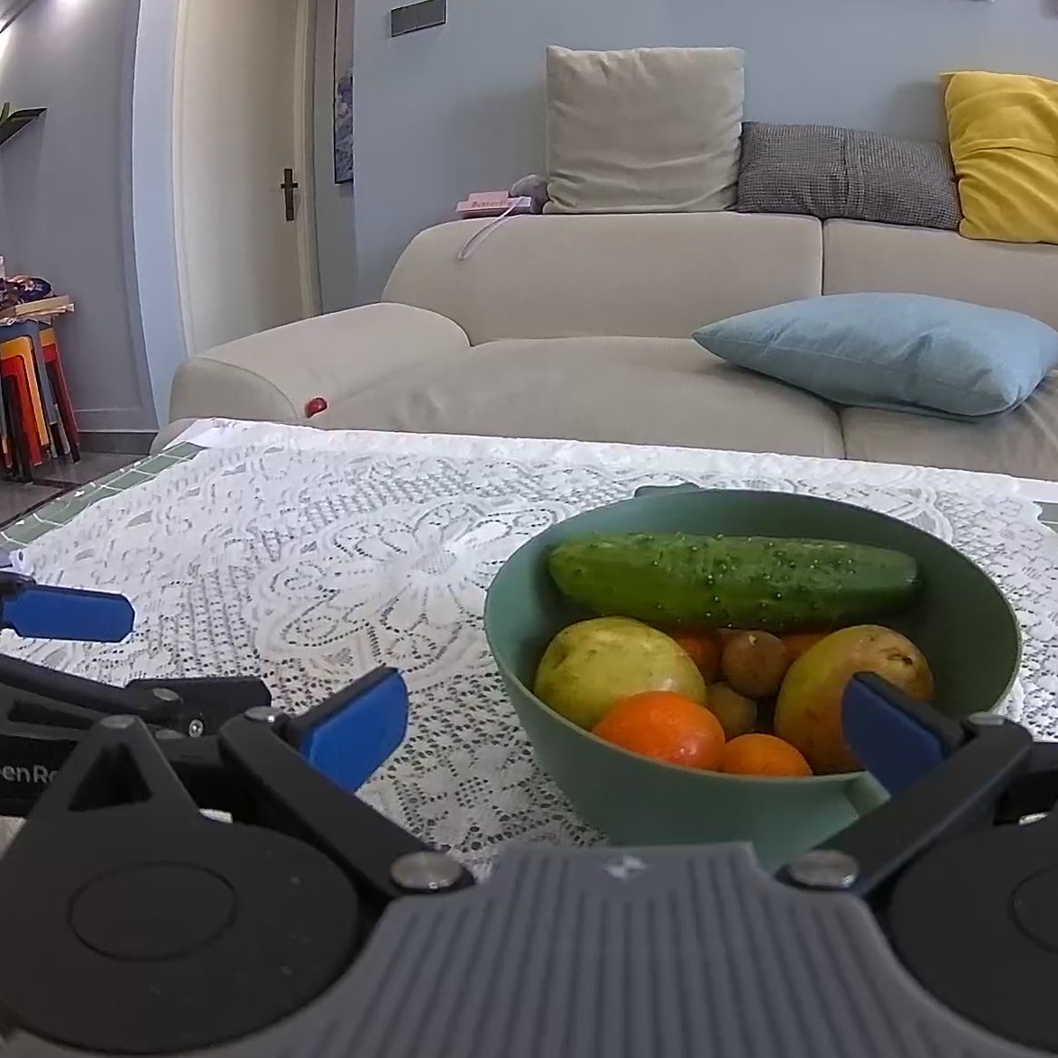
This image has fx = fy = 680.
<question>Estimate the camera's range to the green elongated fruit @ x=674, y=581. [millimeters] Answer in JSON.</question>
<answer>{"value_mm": 267}</answer>
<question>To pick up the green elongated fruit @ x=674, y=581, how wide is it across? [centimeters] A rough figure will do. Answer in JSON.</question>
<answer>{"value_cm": 4}</answer>
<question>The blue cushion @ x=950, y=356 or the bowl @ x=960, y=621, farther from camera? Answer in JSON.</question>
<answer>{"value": "blue cushion"}</answer>
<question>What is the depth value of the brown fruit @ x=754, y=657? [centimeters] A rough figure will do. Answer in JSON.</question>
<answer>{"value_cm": 27}</answer>
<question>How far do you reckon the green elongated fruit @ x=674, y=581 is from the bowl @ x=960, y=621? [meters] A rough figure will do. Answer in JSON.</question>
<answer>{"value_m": 0.12}</answer>
